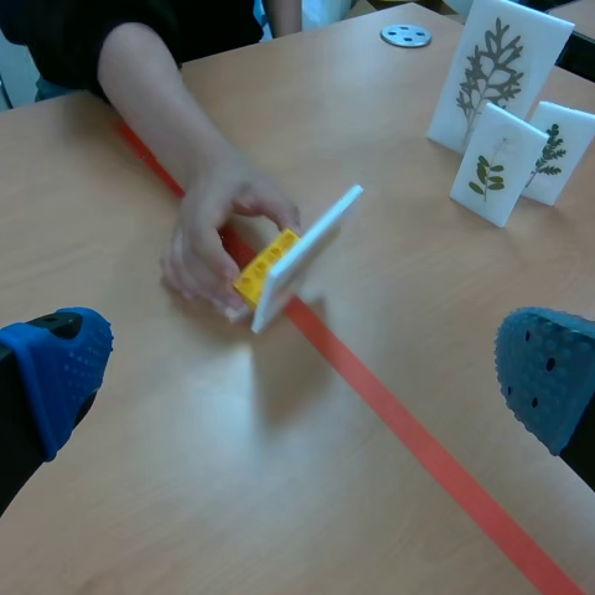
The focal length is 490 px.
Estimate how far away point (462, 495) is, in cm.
30.2
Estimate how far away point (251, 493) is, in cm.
29.9
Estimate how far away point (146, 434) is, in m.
0.32
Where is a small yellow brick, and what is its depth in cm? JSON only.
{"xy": [249, 284], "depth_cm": 35.1}
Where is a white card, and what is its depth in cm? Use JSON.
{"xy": [505, 148], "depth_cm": 42.5}
